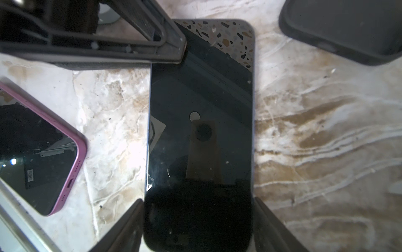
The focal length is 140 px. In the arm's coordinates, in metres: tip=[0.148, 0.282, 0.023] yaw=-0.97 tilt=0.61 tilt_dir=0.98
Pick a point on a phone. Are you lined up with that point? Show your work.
Phone: pixel (200, 98)
Going straight down, the gripper lands at: (197, 205)
Gap right in the picture: about 0.004 m
Gap up in the picture: about 0.068 m
Picture right, in the arm's axes = (cos(yaw), sin(yaw)) = (cos(-0.97), sin(-0.97)) = (0.565, -0.825)
Picture up, in the arm's axes = (-sin(yaw), cos(yaw)) = (0.825, 0.565)
Move = gap right * picture right + gap up * picture up = 0.004 * (0.565, -0.825) + 0.068 * (0.825, 0.565) = (0.058, 0.035) m
New position = tip + move = (0.148, 0.282) + (0.058, 0.035) = (0.206, 0.317) m
Length of the move = sqrt(0.058^2 + 0.035^2) = 0.068 m
Lined up (within 0.02 m)? 0.068 >= 0.02, so no
